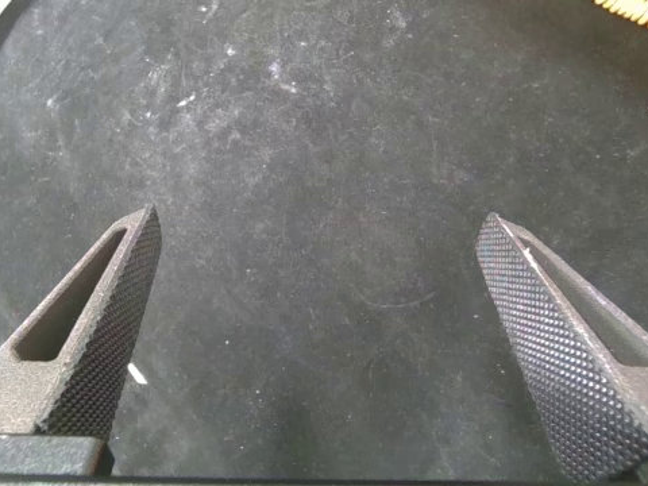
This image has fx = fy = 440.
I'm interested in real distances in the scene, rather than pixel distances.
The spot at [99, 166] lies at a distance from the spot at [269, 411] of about 16.9 cm.
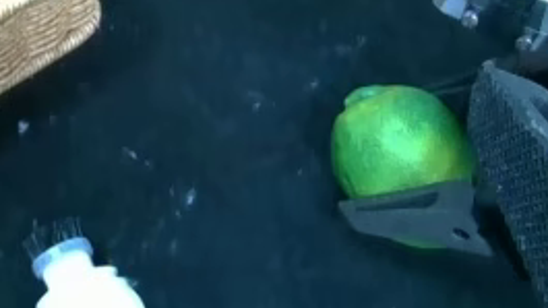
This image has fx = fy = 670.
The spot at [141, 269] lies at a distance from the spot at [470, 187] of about 14.6 cm.
